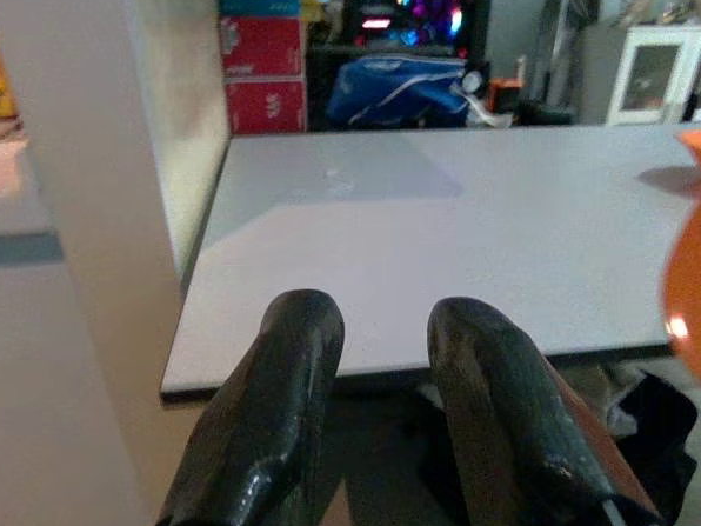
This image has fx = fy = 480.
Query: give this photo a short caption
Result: gripper facing an empty white tabletop
Query: From this vantage point, how far off is pixel <1, 239> in cm? Answer in a sentence.
Result: Its depth is about 39.6cm.
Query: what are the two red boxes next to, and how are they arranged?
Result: they're stacked one on top of the other, next to the blue bag-like thing behind the table.
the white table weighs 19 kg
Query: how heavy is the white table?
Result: 19 kg
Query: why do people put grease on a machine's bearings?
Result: it cuts down friction and wear so the parts turn smoothly and last longer.
Query: Could you estimate how far pixel <686, 326> is from the camera in cm? Tell me briefly.
Result: Looks like 25.5cm.
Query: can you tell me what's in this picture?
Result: two dark gripper fingers point toward a mostly bare white table, with red boxes, a blue bundle and colorful lights behind it and something orange at the right edge.
Query: So how far away from us is the blue bag located at <402, 84> in this picture in cm? Tell me briefly.
Result: Close to 92.5cm.
Query: What distance is pixel <387, 272> from the camera at in cm? Tell me briefly.
Result: Roughly 40.3cm from the viewpoint.
